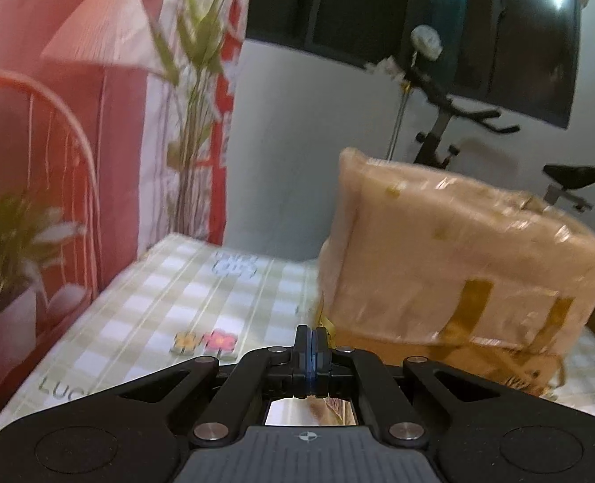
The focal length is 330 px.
Which one is farther, camera-wise: the spot at pixel [400, 226] or the spot at pixel [508, 116]? Reply in plain English.
I think the spot at pixel [508, 116].
Which one is farther, camera-wise: the spot at pixel [389, 226] or the spot at pixel [310, 163]? Reply in plain English.
I think the spot at pixel [310, 163].
Which one is farther, camera-wise: the spot at pixel [518, 28] or the spot at pixel [581, 368]? Reply in plain English.
I think the spot at pixel [518, 28].
Tell me the distance between the camera and the spot at pixel [108, 321]. [inches] Reply in plain English.
Looks like 14.2 inches.
How far from the spot at pixel [400, 226] is the spot at pixel [508, 116] (inches)? Reply in plain English.
approx 57.7 inches
Estimate the true distance between the spot at pixel [389, 226] and the spot at pixel [518, 28]. [inches] Reply in plain English.
That's roughly 70.1 inches.
